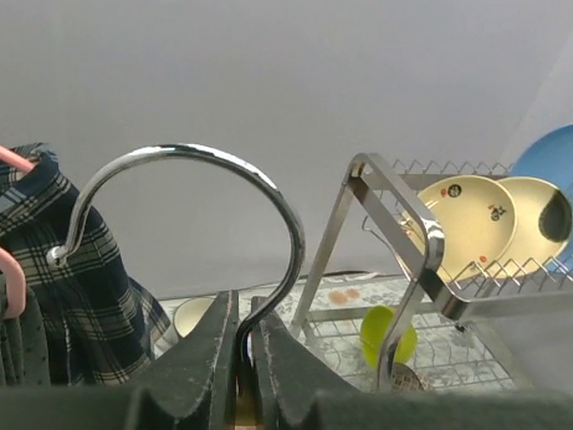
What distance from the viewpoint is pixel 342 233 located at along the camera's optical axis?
40.60 inches

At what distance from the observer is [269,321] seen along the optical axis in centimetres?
11.7

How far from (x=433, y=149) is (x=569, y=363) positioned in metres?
0.448

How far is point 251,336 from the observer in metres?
0.108

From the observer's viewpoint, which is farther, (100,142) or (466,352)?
(466,352)

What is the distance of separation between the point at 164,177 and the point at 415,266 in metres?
0.431

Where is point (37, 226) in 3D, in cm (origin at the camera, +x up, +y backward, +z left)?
(-1.0, -41.3, 21.9)

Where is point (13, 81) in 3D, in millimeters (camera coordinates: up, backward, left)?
(176, -622, 359)

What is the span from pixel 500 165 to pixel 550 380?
0.404m

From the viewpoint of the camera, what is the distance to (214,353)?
9.5cm

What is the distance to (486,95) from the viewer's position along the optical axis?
0.917 meters

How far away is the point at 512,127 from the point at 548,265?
46.1cm

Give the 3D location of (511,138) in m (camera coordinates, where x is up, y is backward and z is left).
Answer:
(0.149, -1.003, -0.442)

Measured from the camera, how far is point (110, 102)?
2.250 feet

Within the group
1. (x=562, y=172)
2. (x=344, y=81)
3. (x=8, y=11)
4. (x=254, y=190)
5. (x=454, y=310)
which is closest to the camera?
(x=454, y=310)

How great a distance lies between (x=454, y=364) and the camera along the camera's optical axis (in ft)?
3.083

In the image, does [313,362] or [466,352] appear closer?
[313,362]

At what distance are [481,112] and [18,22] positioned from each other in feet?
2.543

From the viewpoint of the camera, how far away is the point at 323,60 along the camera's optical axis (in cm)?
76.7

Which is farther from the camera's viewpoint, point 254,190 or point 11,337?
point 254,190

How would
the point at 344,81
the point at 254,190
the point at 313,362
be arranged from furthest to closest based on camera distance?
the point at 254,190 → the point at 344,81 → the point at 313,362

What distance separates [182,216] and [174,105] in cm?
20.7

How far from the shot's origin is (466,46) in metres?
0.840
